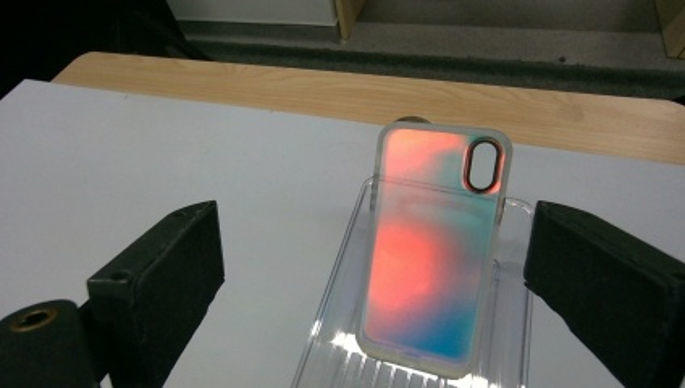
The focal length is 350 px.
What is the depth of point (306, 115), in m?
0.366
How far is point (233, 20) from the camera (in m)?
1.535
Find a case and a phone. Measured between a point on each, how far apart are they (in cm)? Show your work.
Case: at (336, 366), depth ≈ 22.9 cm
Phone: at (438, 175), depth ≈ 20.2 cm
Difference across the image ≈ 13.7 cm
Depth difference = 22.9 - 20.2 = 2.7 cm
Distance = sqrt(difference across the image^2 + depth difference^2) = sqrt(13.7^2 + 2.7^2) = 14.0 cm
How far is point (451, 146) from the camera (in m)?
0.198
